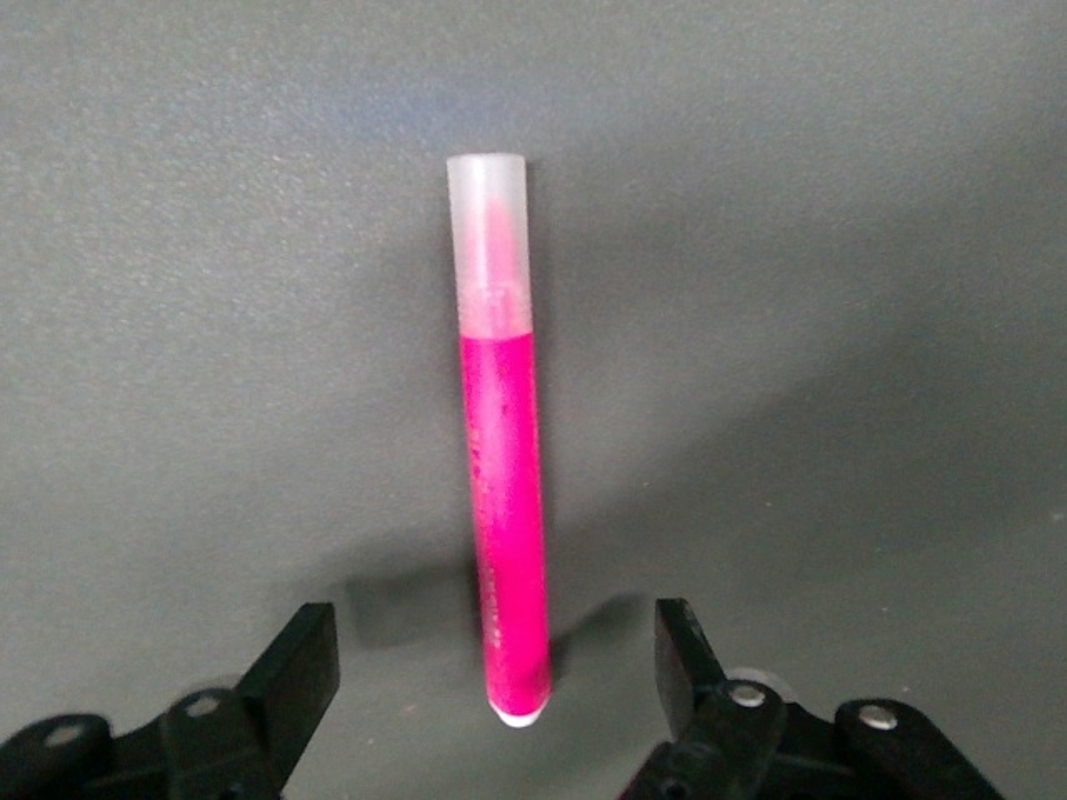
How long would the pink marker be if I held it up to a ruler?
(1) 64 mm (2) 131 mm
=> (2)
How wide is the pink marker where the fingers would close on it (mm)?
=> 15 mm.
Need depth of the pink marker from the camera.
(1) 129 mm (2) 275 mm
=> (1)
